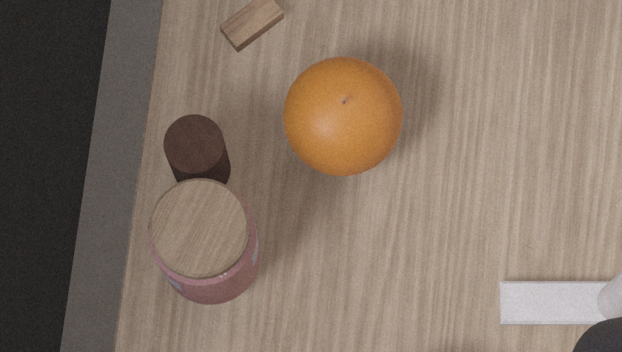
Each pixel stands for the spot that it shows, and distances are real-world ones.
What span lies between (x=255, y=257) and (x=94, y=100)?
0.96 metres

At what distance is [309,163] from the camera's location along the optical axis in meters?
1.19

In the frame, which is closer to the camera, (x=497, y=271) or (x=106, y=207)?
(x=497, y=271)

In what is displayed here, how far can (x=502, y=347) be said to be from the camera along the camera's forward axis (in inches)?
47.64

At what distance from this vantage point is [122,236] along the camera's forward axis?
2067mm

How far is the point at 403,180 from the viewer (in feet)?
4.05

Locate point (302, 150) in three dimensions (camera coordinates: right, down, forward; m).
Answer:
(-0.006, -0.017, 1.186)

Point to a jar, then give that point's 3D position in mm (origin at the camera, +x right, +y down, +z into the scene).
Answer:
(205,240), at (-67, 41, 1105)

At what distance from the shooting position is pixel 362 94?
1.17m

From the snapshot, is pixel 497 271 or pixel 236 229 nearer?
pixel 236 229

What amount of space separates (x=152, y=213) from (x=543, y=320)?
0.941ft

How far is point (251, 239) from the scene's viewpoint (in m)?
1.12

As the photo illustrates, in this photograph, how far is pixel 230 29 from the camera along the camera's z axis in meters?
1.24

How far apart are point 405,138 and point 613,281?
19.1 centimetres

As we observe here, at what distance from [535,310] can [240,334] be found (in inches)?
8.06

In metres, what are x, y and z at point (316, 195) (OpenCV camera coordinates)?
(0.004, 0.014, 1.233)

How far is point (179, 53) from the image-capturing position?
125.5 cm

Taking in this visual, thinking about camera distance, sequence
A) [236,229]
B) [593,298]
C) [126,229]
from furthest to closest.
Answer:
[126,229] > [593,298] > [236,229]
